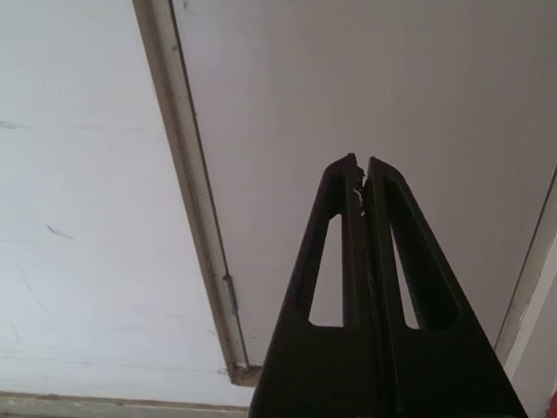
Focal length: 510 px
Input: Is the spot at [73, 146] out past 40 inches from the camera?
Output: Nope.
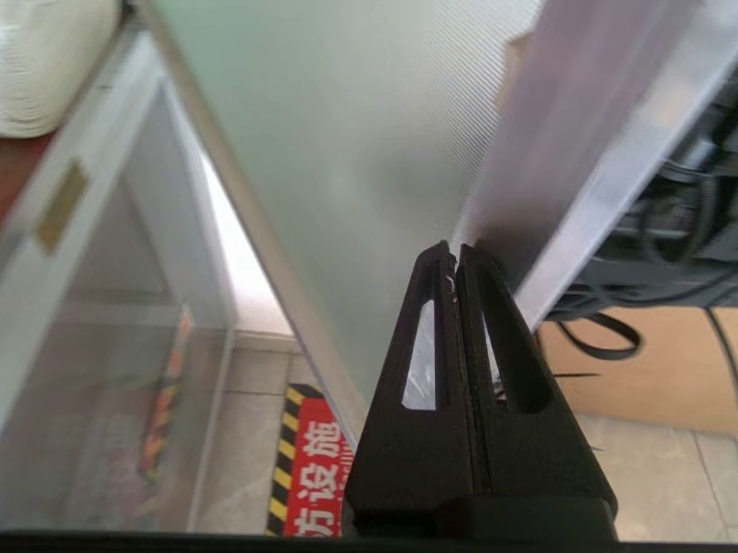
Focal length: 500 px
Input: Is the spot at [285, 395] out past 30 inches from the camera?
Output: Yep.
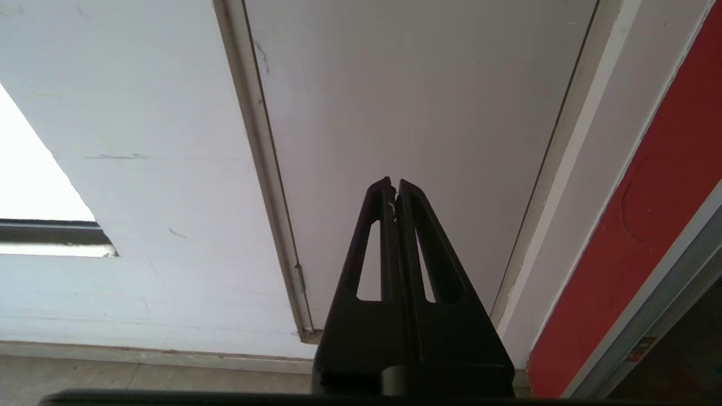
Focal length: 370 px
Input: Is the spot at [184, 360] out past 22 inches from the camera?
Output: Yep.
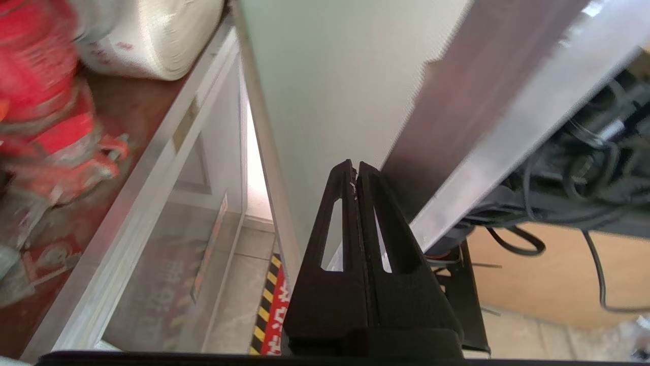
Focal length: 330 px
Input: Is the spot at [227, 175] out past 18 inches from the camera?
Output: Yep.
